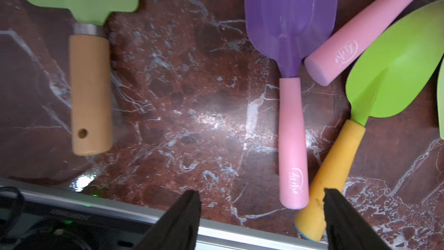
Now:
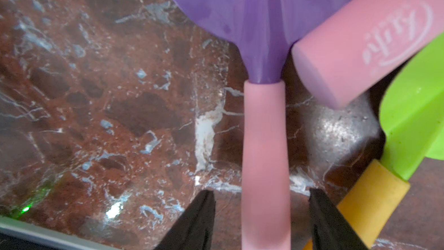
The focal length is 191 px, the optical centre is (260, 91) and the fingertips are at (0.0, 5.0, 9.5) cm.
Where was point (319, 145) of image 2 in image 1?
[317, 115]
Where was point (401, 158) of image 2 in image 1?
[359, 114]
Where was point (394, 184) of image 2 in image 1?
[357, 127]
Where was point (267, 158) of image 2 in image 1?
[295, 116]
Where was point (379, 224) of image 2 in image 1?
[352, 152]
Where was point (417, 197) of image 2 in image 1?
[373, 143]
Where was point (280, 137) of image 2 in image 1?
[299, 107]
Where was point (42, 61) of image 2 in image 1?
[160, 74]
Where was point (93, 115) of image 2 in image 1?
[184, 106]
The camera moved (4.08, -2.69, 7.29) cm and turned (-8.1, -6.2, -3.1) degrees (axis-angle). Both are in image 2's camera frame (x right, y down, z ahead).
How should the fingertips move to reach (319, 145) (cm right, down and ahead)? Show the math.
Same point in image 1: (317, 115)
Lens distortion: small
Corrected for the turn = (317, 115) rotated by (8.1, 6.2, 3.1) degrees = (339, 92)
Parallax in y = 92 - 145 = -53 px
Pixels from centre = 92 - 91 = 1 px
Depth = (focal length · move down - pixels from centre · move ahead) / parallax = (191 · (-2.69) - 1 · 7.29) / (-53) = (-513.79 - 7.29) / (-53) = -521.08 / (-53) = 9.8 cm
Right of the camera ≈ 3.1 cm
Down from the camera ≈ 2.6 cm
Offset = (right, down, depth) - fingertips = (3.1, 2.6, 9.8) - (0.0, 5.0, 9.5) = (3.1, -2.4, 0.3) cm
Between the fingers? no
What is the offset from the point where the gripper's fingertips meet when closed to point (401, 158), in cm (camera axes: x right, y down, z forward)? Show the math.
Same point in image 1: (359, 114)
Lens distortion: small
Corrected for the turn = (359, 114) rotated by (8.1, 6.2, 3.1) degrees = (385, 94)
Parallax in y = 94 - 158 = -64 px
Pixels from centre = 94 - 91 = 3 px
Depth = (focal length · move down - pixels from centre · move ahead) / parallax = (191 · (-2.69) - 3 · 7.29) / (-64) = (-513.79 - 21.87) / (-64) = -535.66 / (-64) = 8.4 cm
Right of the camera = (x - centre x) · depth / focal length = (401 - 260) · 8.4 / 191 = 6.2 cm
Down from the camera = (y - centre y) · depth / focal length = (158 - 91) · 8.4 / 191 = 2.9 cm
Offset = (right, down, depth) - fingertips = (6.2, 2.9, 8.4) - (0.0, 5.0, 9.5) = (6.2, -2.1, -1.1) cm
Between the fingers? no
